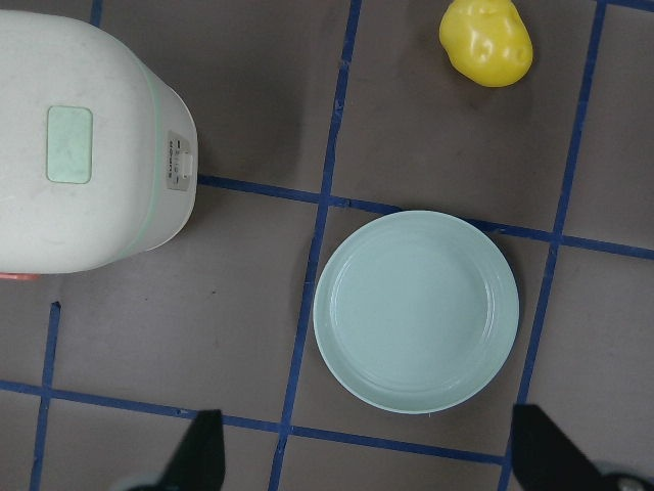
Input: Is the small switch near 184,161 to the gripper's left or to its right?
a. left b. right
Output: a.
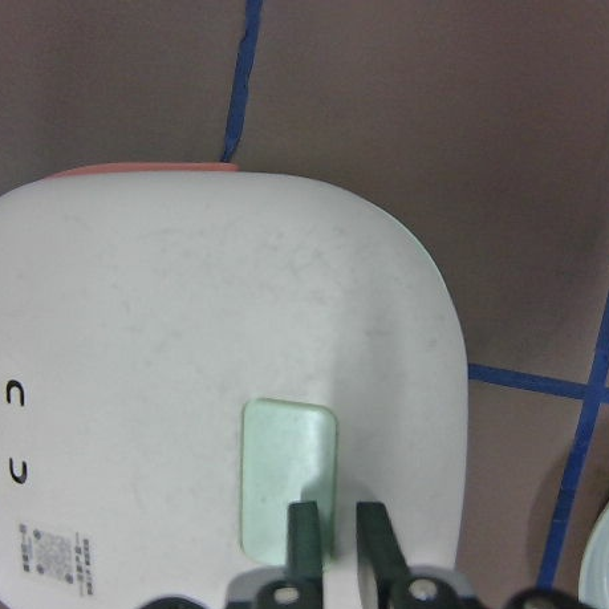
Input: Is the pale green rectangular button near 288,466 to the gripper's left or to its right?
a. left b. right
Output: a.
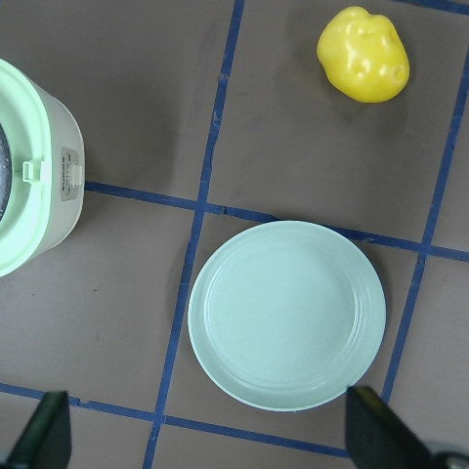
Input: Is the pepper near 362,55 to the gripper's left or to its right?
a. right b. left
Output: a.
